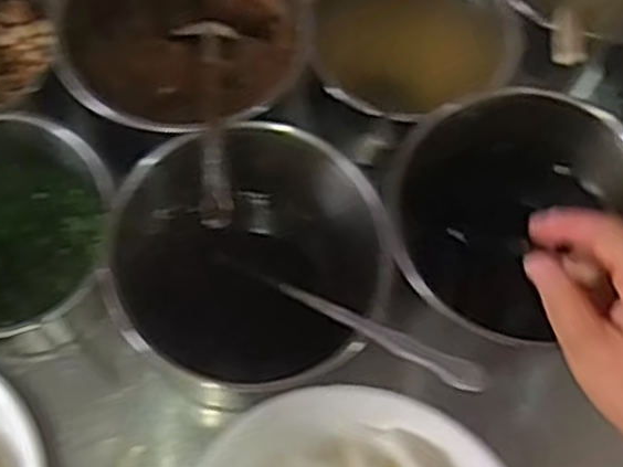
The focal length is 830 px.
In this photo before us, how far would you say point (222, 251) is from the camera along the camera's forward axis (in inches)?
20.95

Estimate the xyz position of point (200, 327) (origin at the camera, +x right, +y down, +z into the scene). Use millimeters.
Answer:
(-74, 62, 537)

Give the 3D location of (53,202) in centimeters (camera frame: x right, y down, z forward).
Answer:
(-16.9, -2.0, 52.6)

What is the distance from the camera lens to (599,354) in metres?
0.385

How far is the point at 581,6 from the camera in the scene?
59.6cm

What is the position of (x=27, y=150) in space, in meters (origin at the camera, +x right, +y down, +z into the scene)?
(-0.185, -0.054, 0.522)

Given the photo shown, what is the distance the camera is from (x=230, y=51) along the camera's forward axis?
54.3cm

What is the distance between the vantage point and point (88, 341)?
524 mm

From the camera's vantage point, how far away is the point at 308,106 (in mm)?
610

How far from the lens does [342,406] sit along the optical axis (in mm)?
413

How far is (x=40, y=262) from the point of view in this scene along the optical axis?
0.529 metres

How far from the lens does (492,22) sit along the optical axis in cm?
56.9
